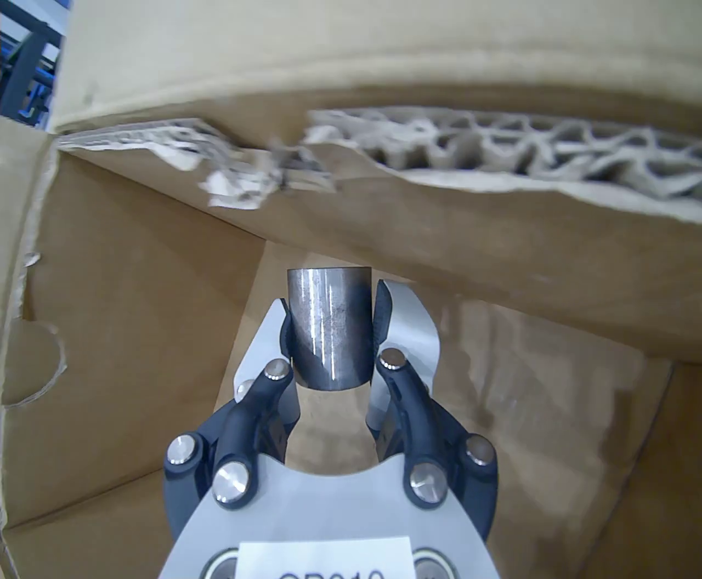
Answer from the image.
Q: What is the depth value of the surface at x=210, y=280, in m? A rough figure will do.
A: 0.21
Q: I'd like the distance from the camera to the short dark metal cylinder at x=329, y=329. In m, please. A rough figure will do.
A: 0.10
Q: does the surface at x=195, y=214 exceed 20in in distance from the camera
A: No
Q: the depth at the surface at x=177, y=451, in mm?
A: 67
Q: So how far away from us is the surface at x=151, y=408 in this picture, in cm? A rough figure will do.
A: 20
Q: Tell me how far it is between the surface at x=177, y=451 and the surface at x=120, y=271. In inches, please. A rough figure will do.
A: 5
